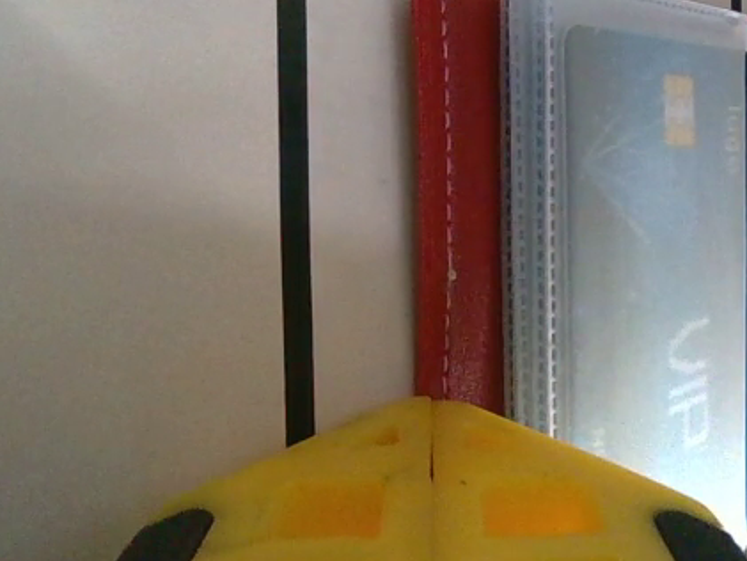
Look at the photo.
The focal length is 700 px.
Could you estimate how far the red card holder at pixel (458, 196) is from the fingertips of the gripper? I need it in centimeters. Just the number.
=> 3.3
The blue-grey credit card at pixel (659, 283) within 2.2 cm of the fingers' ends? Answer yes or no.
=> No.
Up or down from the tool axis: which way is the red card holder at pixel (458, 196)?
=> up
